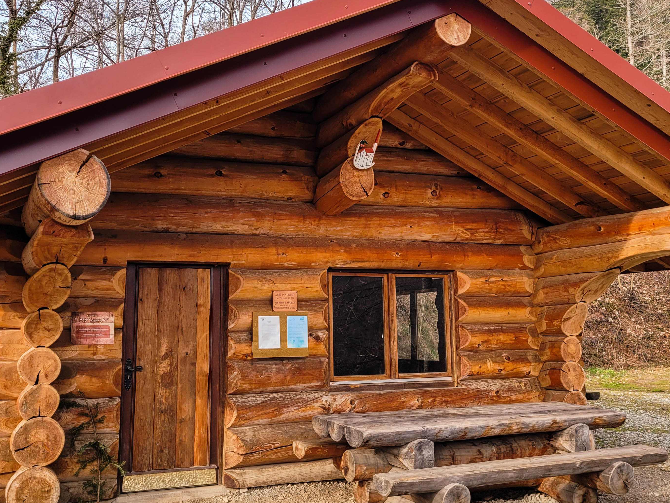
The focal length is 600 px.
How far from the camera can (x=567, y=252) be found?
737cm

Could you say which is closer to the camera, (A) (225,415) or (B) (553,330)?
(A) (225,415)

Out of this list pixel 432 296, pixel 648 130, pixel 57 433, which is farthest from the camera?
pixel 432 296

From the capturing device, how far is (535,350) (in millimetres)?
7736

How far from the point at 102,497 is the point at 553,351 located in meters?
5.30

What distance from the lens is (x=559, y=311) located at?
7.43 m

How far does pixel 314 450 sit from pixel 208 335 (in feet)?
5.34

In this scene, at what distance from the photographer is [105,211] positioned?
5777mm

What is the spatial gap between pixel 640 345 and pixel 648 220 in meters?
15.0

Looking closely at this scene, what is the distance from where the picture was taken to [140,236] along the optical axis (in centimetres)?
592

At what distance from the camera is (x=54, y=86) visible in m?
3.61

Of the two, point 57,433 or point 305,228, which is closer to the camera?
point 57,433

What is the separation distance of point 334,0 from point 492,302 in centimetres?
441

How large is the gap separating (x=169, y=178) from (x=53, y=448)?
8.88 feet

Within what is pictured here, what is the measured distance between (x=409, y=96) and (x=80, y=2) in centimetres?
1363

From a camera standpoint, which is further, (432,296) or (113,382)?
(432,296)

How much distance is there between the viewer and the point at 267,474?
6214 millimetres

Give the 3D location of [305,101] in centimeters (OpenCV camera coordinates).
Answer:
(-35, -174, 685)

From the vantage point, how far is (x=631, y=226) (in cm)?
664

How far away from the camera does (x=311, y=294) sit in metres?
6.65

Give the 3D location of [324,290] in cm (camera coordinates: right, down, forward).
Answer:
(-13, 44, 676)

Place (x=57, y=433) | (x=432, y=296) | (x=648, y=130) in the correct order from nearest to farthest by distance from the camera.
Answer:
(x=57, y=433), (x=648, y=130), (x=432, y=296)

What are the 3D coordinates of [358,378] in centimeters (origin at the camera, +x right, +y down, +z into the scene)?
(25, 143, 691)
